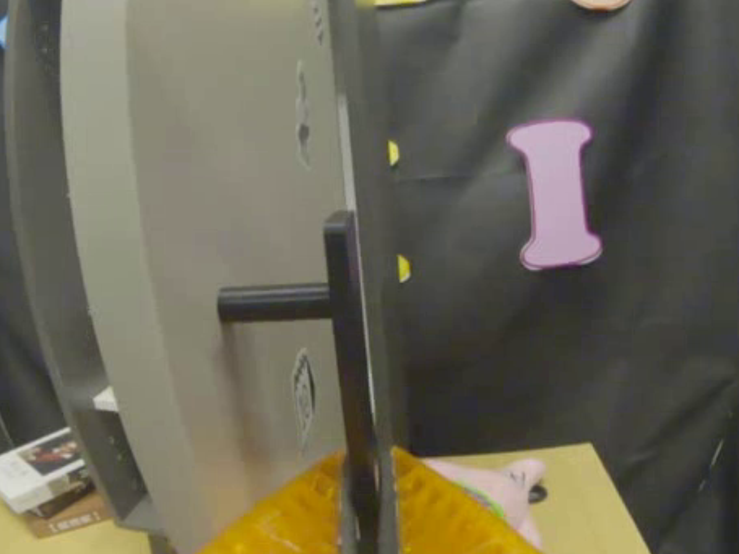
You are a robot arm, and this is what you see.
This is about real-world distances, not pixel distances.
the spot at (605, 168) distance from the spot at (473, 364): 47.9cm.
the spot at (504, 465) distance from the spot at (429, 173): 61.3cm.
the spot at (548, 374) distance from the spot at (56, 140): 92.4cm.
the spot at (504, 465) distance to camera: 86.6cm.
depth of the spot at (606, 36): 78.5cm.
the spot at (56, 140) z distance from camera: 50.2cm.
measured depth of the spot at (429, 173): 88.4cm.
